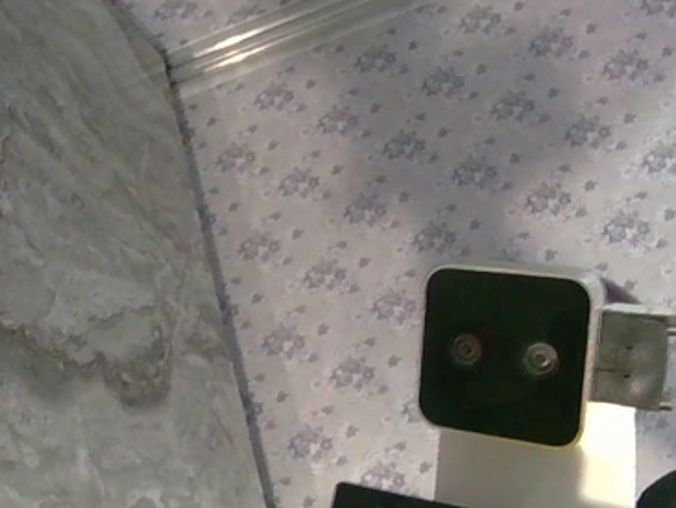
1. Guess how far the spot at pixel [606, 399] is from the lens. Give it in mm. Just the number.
148
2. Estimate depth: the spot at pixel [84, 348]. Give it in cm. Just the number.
47.3
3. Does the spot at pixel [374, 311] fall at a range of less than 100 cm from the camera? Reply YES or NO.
YES
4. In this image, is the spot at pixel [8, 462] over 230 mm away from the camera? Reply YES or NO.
YES
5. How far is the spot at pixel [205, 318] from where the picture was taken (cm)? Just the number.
68.9
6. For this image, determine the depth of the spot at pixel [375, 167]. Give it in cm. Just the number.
79.7
